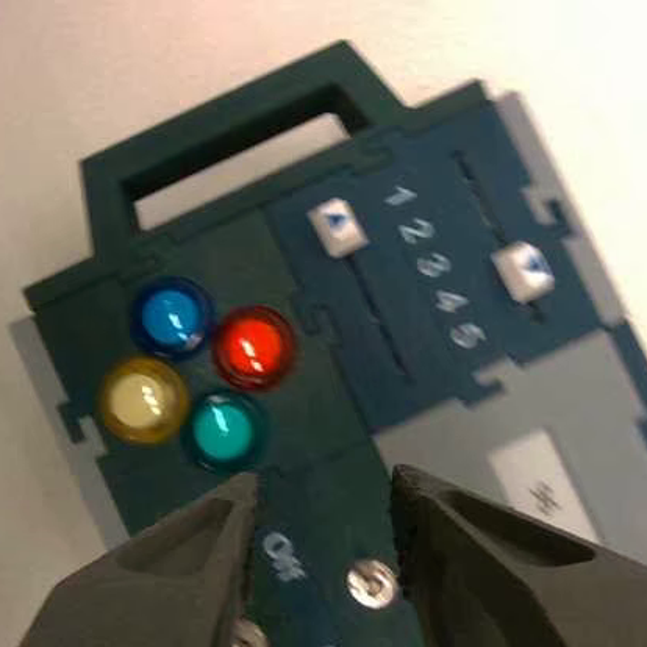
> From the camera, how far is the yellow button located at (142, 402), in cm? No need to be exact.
About 25 centimeters.
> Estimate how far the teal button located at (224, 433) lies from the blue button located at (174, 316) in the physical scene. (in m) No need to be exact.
Estimated: 0.05 meters.
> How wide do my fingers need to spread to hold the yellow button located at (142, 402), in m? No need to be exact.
0.03 meters, roughly.
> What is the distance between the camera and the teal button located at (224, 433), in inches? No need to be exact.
10 inches from the camera.
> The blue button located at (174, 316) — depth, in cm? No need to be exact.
I'd say 25 centimeters.
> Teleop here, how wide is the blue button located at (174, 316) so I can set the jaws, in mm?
I'd estimate 31 millimeters.
